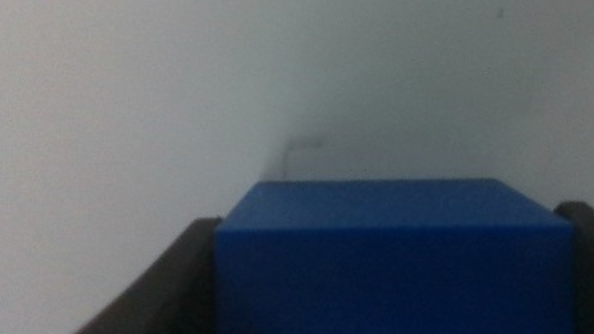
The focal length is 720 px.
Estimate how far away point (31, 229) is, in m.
0.159
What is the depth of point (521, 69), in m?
0.164
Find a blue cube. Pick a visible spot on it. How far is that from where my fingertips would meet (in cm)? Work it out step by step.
Where the fingertips would meet: pixel (403, 263), depth: about 11.9 cm
Blue cube: pixel (399, 277), depth: about 10.5 cm
Forward = object depth - fingertip depth = 10.5 - 11.9 = -1.4 cm
Right of the fingertips: about -0.1 cm
Down from the fingertips: about -0.1 cm
Total distance = sqrt(forward^2 + right^2 + down^2) = sqrt((-1.4)^2 + (-0.1)^2 + (-0.1)^2) = 1.4 cm
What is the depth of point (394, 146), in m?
0.162
